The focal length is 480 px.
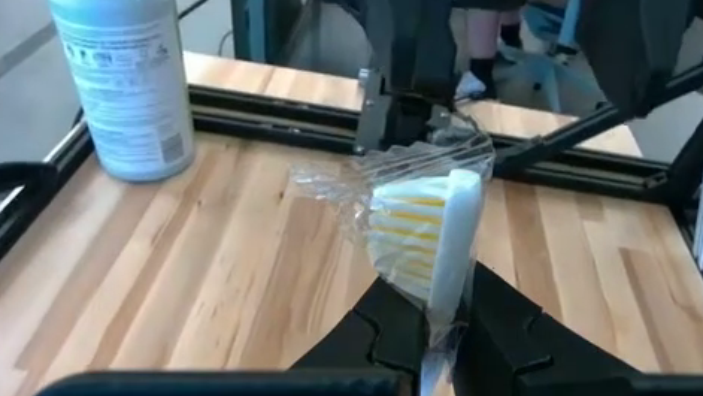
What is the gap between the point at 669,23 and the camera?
0.075m

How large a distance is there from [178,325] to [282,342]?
94mm

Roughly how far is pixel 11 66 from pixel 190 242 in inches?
86.91

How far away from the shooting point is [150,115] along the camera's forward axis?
506 mm

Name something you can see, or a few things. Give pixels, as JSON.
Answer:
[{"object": "toothbrush", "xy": [433, 239]}, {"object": "clear film wrapper", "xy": [388, 180]}]

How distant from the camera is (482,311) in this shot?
7.4cm

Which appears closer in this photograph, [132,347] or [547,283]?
[132,347]

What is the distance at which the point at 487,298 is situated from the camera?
78 mm

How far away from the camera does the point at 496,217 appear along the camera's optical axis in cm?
57.4

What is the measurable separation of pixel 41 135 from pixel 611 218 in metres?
1.977

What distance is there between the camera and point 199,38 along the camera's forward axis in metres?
2.537

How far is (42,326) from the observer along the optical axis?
0.427 m

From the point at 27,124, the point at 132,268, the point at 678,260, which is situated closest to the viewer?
the point at 132,268

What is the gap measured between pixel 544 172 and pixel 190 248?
440 mm

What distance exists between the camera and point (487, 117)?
2.360 ft

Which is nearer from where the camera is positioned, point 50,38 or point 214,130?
point 214,130

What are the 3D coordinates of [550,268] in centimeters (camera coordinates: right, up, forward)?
(22.1, -7.8, 52.3)

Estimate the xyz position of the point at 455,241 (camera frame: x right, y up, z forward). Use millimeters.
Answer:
(15, -6, 69)
